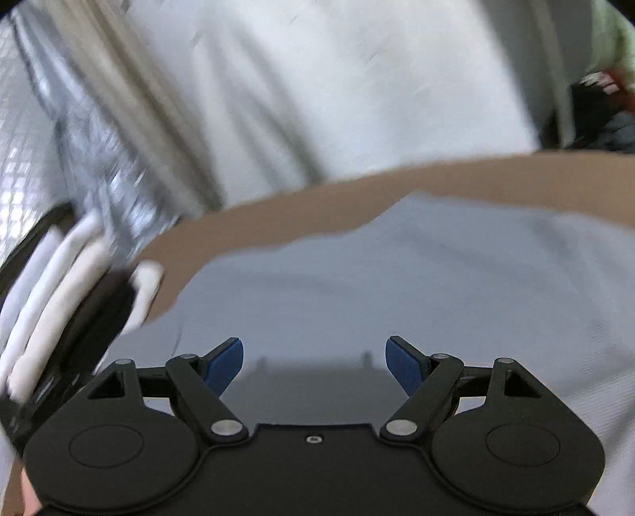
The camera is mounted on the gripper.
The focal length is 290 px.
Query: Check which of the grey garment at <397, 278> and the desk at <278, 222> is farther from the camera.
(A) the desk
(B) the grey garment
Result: (A) the desk
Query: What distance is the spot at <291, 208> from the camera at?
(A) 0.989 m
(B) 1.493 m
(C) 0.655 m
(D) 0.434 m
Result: (D) 0.434 m
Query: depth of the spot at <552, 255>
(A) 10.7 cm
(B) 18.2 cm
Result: (B) 18.2 cm
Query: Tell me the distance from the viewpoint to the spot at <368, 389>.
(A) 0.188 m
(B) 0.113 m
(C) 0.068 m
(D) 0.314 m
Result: (A) 0.188 m
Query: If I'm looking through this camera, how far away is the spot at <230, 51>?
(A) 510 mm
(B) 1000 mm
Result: (A) 510 mm
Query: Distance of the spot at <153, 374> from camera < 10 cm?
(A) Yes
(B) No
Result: (A) Yes
